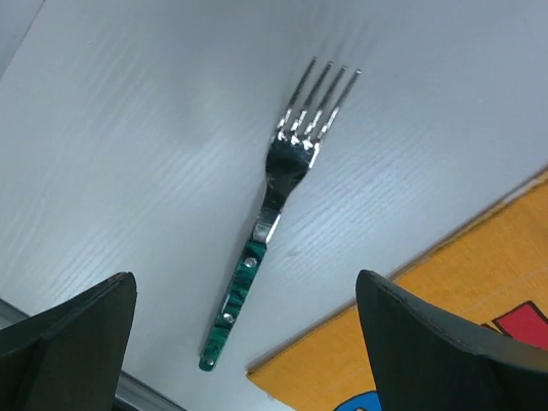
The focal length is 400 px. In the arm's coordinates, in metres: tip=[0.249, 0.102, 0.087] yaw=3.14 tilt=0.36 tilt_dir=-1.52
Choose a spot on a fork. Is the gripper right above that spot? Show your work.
Fork: at (299, 137)
Where the gripper would land: (248, 197)
Gap right in the image ≈ 0.025 m
Gap up in the image ≈ 0.033 m
Image right, in the arm's axes = (cos(yaw), sin(yaw)) = (cos(3.14), sin(3.14)) = (-1.000, 0.002)
Image up, in the arm's axes = (-sin(yaw), cos(yaw)) = (-0.002, -1.000)
Move = gap right * image right + gap up * image up = 0.025 * (-1.000, 0.002) + 0.033 * (-0.002, -1.000) = (-0.025, -0.033) m
New position = tip + move = (0.249, 0.102) + (-0.025, -0.033) = (0.224, 0.069) m
Length of the move = sqrt((-0.025)^2 + (-0.033)^2) = 0.041 m
Lined up (within 0.02 m)? 0.041 >= 0.02, so no
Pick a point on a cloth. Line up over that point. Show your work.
Cloth: at (497, 275)
Where the gripper would land: (248, 197)
Gap right in the image ≈ 0.142 m
Gap up in the image ≈ -0.047 m
Image right, in the arm's axes = (cos(yaw), sin(yaw)) = (cos(3.14), sin(3.14)) = (-1.000, 0.002)
Image up, in the arm's axes = (-sin(yaw), cos(yaw)) = (-0.002, -1.000)
Move = gap right * image right + gap up * image up = 0.142 * (-1.000, 0.002) + (-0.047) * (-0.002, -1.000) = (-0.142, 0.047) m
New position = tip + move = (0.249, 0.102) + (-0.142, 0.047) = (0.107, 0.149) m
Length of the move = sqrt((-0.142)^2 + 0.047^2) = 0.150 m
Lined up to begin with (within 0.02 m)? 0.150 >= 0.02, so no
